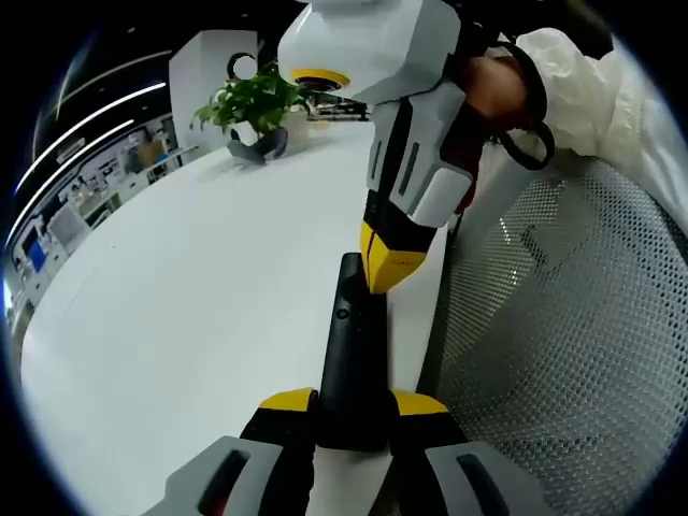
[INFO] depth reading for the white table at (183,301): 17.4 centimeters
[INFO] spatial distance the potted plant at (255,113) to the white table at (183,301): 56.8 centimeters
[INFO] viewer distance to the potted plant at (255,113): 46.3 centimeters
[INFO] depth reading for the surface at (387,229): 11.5 centimeters
